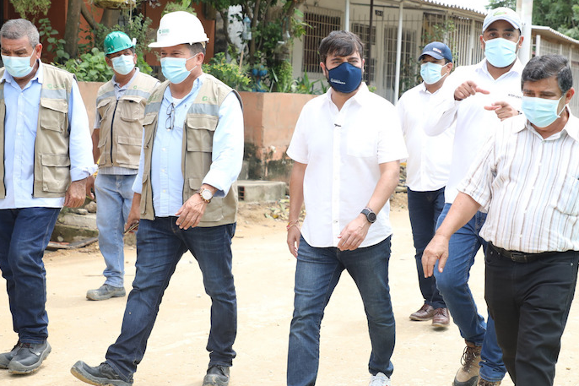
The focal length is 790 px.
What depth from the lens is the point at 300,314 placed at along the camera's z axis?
4.00m

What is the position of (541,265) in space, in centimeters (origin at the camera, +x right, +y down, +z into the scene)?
(109, 31, 335)

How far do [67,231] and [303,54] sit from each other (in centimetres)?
857

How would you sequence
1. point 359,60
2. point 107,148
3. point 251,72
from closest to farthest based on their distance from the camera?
point 359,60 < point 107,148 < point 251,72

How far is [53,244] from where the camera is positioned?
8865 mm

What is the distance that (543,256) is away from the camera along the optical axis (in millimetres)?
3361

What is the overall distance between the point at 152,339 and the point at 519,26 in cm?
316

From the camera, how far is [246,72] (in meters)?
13.2

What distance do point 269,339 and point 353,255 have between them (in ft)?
5.80

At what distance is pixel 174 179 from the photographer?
4.34 metres

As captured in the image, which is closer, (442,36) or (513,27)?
(513,27)

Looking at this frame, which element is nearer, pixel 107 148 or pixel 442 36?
pixel 107 148

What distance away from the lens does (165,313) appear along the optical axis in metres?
6.21

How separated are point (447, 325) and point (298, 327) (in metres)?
2.17

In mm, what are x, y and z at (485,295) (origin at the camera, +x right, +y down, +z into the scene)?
(914, 477, 3649)

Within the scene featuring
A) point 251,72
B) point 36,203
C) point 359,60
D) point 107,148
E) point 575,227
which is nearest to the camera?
point 575,227

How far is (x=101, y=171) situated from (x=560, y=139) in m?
4.28

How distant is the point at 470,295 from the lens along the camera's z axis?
436cm

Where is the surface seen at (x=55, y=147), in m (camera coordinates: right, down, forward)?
(-1.41, -0.28, 4.91)

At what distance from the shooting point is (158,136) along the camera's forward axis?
14.5 ft

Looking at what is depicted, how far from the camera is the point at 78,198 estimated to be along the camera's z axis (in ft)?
16.1

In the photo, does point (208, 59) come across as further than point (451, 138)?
Yes

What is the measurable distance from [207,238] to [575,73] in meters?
19.1
